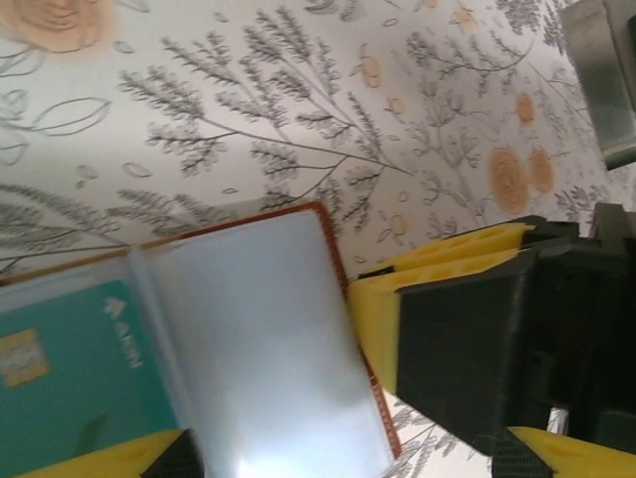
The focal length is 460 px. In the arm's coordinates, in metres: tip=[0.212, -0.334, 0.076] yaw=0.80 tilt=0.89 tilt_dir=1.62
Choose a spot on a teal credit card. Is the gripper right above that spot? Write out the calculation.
Teal credit card: pixel (42, 389)
Going straight down, the gripper lands at: (240, 424)
Offset right in the image ≈ -0.049 m
Offset up in the image ≈ 0.013 m
Image right, in the arm's axes = (cos(yaw), sin(yaw)) = (cos(0.80), sin(0.80)) = (0.697, 0.717)
Image up, in the arm's axes = (-sin(yaw), cos(yaw)) = (-0.717, 0.697)
Move = offset right * image right + offset up * image up = -0.049 * (0.697, 0.717) + 0.013 * (-0.717, 0.697) = (-0.043, -0.026) m
Goal = tip + move = (0.212, -0.334) + (-0.043, -0.026) = (0.169, -0.360) m
Distance to move = sqrt((-0.043)^2 + (-0.026)^2) = 0.050 m
Lined up (within 0.02 m)? 0.050 >= 0.02, so no
